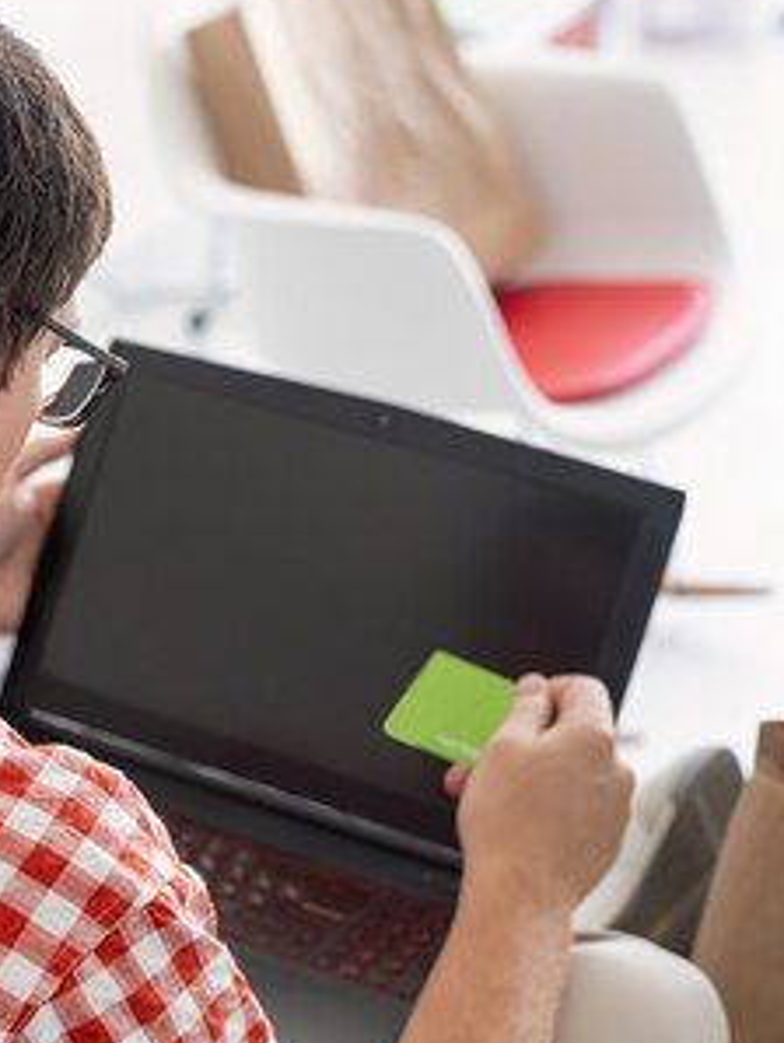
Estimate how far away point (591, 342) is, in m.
3.461
